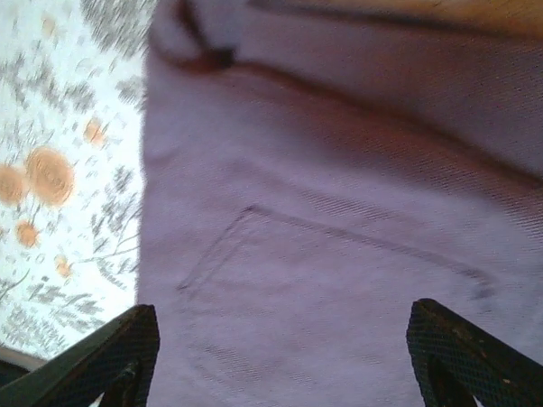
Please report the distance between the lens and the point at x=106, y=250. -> ~24.3 centimetres
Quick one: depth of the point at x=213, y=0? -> ~16.2 centimetres
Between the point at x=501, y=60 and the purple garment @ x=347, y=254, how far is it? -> ~10.1 centimetres
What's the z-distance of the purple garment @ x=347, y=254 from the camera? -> ~16.8 centimetres
